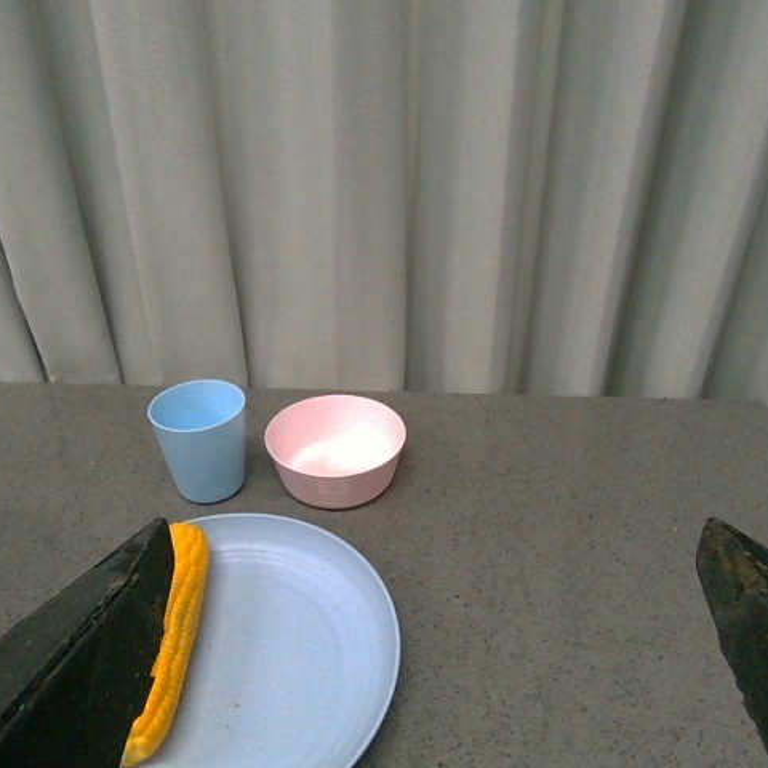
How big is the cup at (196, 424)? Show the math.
Physical size ~ 10.1 cm
Edge pixels: (196, 381), (196, 501)
Size in pixels = 501 - 381 = 120 px
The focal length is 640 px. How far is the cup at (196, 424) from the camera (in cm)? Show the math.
Depth = focal length * physical size / size in pixels = 640 * 10.1 / 120 = 53.9 cm
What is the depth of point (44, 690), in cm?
6.7
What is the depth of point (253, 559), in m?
0.465
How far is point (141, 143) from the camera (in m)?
0.552
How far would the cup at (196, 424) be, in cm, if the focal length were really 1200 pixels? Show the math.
Depth = focal length * physical size / size in pixels = 1200 * 10.1 / 120 = 101.0 cm
